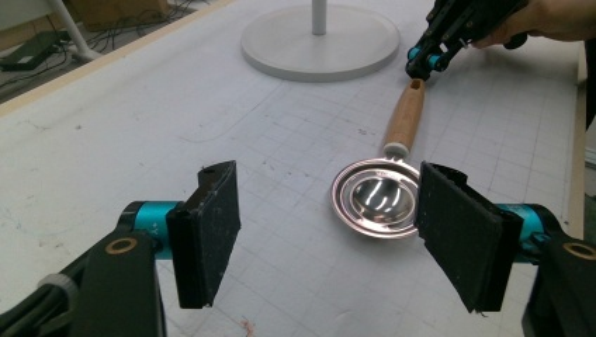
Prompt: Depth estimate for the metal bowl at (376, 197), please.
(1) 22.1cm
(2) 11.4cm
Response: (1)

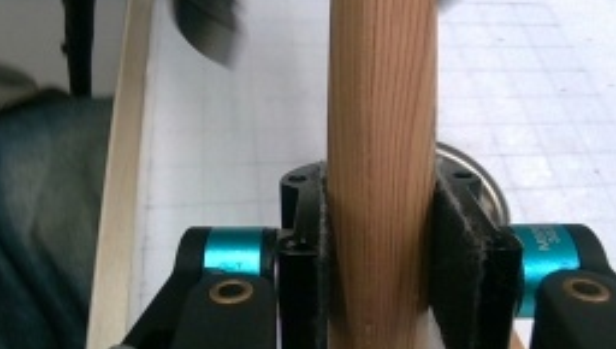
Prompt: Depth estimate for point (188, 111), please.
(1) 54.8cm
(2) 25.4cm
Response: (2)

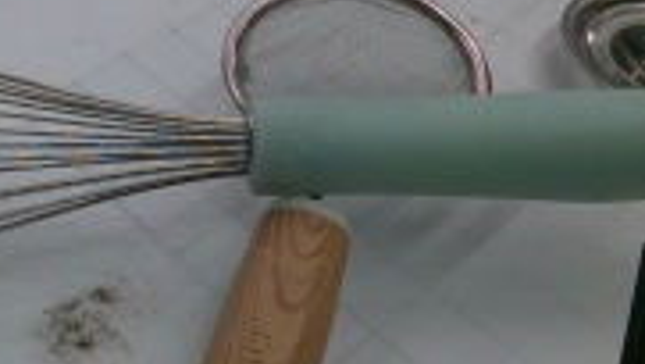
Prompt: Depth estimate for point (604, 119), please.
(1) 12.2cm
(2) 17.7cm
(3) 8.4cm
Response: (2)

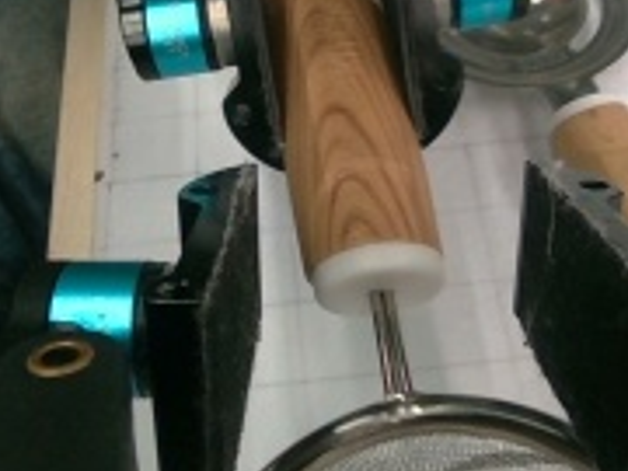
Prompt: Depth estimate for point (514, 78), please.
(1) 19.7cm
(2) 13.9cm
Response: (1)

